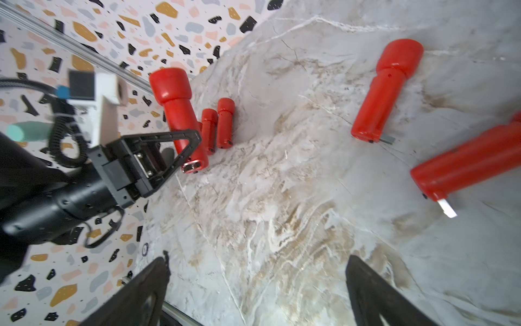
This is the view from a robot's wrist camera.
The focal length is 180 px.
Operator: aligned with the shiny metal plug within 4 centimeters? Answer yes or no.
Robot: No
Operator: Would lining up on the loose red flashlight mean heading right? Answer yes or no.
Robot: Yes
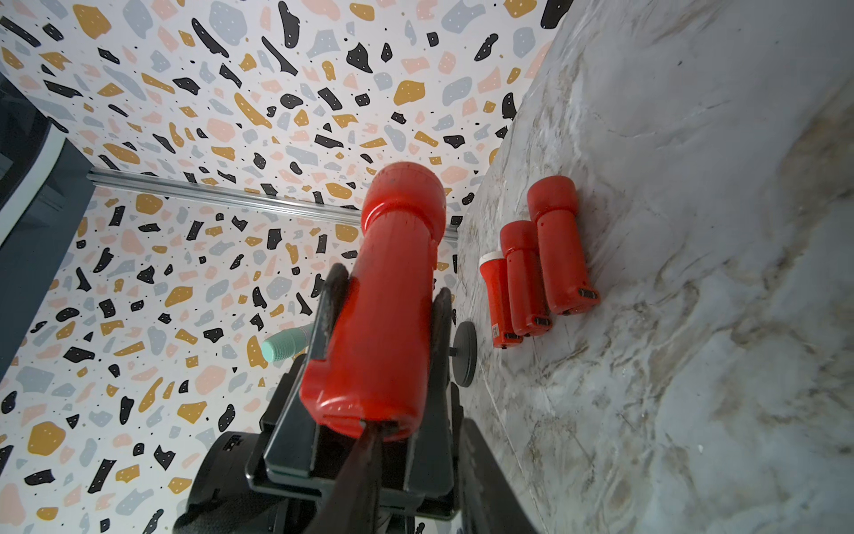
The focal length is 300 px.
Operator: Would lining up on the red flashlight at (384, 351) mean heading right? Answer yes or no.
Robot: No
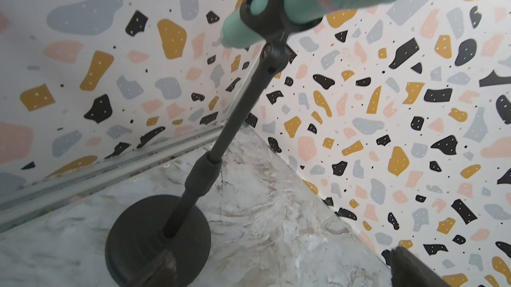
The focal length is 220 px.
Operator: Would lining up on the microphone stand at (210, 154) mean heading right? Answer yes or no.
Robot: No
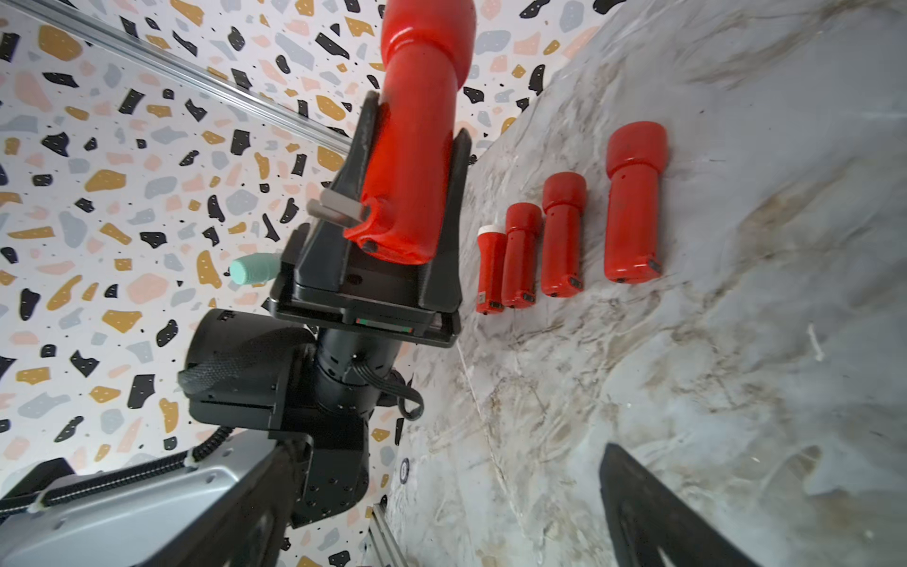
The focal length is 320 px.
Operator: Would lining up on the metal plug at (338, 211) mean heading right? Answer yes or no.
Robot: No
